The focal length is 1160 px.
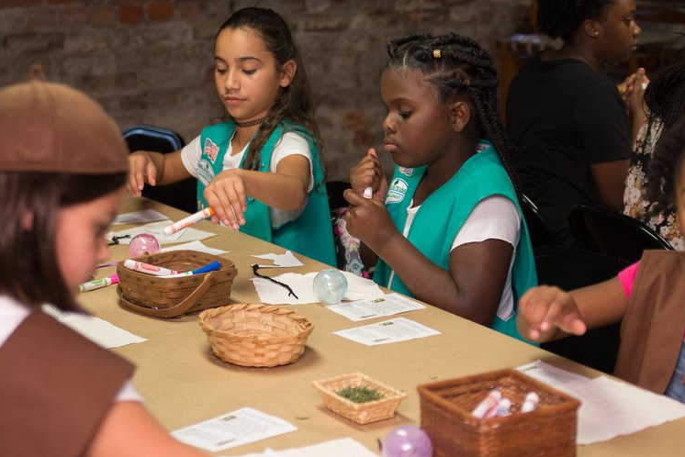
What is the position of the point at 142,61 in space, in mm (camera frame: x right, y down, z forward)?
(-943, -790, 5541)

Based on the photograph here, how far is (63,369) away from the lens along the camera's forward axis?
1.35 meters

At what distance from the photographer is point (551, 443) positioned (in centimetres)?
165

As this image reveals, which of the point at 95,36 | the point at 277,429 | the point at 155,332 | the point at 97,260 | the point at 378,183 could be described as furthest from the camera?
the point at 95,36

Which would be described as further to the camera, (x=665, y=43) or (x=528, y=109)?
(x=665, y=43)

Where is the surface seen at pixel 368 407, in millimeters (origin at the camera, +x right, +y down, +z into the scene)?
(42, 284, 1845)

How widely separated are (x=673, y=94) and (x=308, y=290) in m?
1.23

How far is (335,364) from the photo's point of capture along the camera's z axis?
83.6 inches

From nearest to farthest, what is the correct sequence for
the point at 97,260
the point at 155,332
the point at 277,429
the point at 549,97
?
the point at 97,260 < the point at 277,429 < the point at 155,332 < the point at 549,97

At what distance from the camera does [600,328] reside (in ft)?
7.71

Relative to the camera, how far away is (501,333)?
2376 millimetres

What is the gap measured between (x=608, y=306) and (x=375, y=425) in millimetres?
577

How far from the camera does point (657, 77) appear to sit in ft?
10.4

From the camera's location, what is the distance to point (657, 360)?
82.1 inches

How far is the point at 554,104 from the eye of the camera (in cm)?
385

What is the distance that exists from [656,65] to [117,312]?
170 inches

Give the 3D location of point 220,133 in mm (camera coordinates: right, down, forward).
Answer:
(-353, -277, 3397)

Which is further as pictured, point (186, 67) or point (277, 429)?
point (186, 67)

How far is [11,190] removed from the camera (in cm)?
134

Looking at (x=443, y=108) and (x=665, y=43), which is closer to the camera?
(x=443, y=108)

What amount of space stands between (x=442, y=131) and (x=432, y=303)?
0.44 meters

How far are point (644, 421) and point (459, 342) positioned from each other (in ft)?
1.54

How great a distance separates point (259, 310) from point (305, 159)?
0.94m
